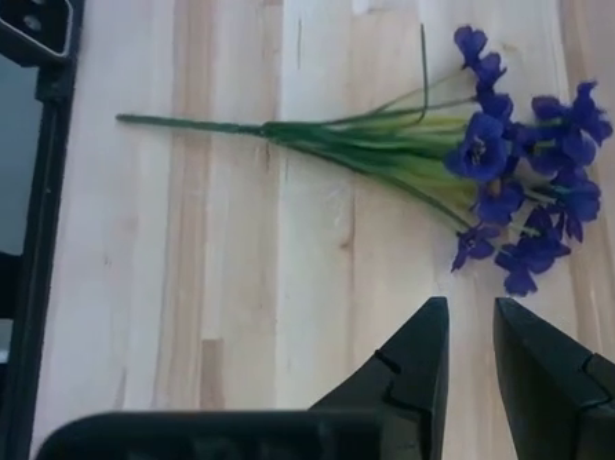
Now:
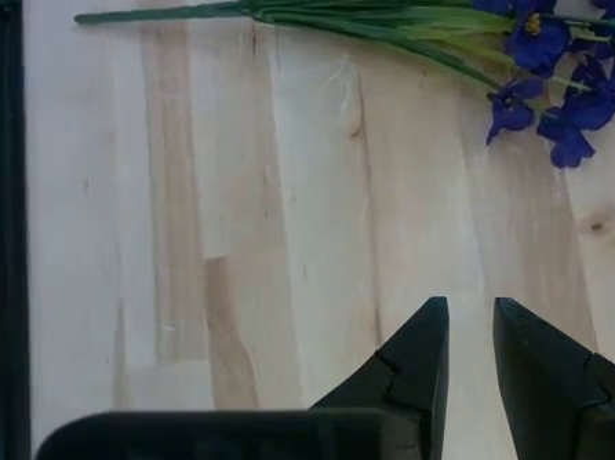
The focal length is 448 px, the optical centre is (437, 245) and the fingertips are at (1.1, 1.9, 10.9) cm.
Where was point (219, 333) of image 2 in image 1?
[209, 406]
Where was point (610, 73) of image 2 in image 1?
[555, 224]
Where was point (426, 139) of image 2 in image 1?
[404, 257]
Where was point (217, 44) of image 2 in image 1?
[236, 155]
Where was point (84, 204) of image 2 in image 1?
[103, 279]
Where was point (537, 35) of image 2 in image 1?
[496, 196]
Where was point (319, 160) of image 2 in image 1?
[312, 264]
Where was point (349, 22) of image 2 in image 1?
[349, 157]
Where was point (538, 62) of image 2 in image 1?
[496, 218]
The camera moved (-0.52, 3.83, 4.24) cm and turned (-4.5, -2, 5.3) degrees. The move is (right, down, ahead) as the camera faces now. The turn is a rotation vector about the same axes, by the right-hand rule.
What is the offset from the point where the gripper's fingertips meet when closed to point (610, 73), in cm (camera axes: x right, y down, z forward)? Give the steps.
Match in image 1: (555, 224)
Lens distortion: small
Corrected for the turn = (555, 224) rotated by (4.5, 2, -5.3) degrees = (569, 176)
Parallax in y = 176 - 73 = 103 px
Pixels from centre = 176 - 245 = -69 px
Depth = (focal length × move down - pixels from centre × move ahead) / parallax = (448 × 3.83 - (-69) × 4.24) / 103 = (1715.84 - (-292.56)) / 103 = 2008.4 / 103 = 19.5 cm
Right of the camera = (x - centre x) × depth / focal length = (610 - 437) × 19.5 / 448 = 7.5 cm
Down from the camera = (y - centre y) × depth / focal length = (73 - 245) × 19.5 / 448 = -7.5 cm
From the fingertips = (right, down, depth) - fingertips = (7.5, -7.5, 19.5) - (1.1, 1.9, 10.9) = (6.4, -9.4, 8.6) cm
Between the fingers? no
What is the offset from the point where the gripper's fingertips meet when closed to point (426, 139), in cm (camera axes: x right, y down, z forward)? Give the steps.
Match in image 1: (404, 257)
Lens distortion: small
Corrected for the turn = (404, 257) rotated by (4.5, 2, -5.3) degrees = (419, 224)
Parallax in y = 224 - 139 = 85 px
Pixels from centre = 224 - 245 = -21 px
Depth = (focal length × move down - pixels from centre × move ahead) / parallax = (448 × 3.83 - (-21) × 4.24) / 85 = (1715.84 - (-89.04)) / 85 = 1804.88 / 85 = 21.2 cm
Right of the camera = (x - centre x) × depth / focal length = (426 - 437) × 21.2 / 448 = -0.5 cm
Down from the camera = (y - centre y) × depth / focal length = (139 - 245) × 21.2 / 448 = -5.0 cm
From the fingertips = (right, down, depth) - fingertips = (-0.5, -5.0, 21.2) - (1.1, 1.9, 10.9) = (-1.6, -6.9, 10.3) cm
Between the fingers? no
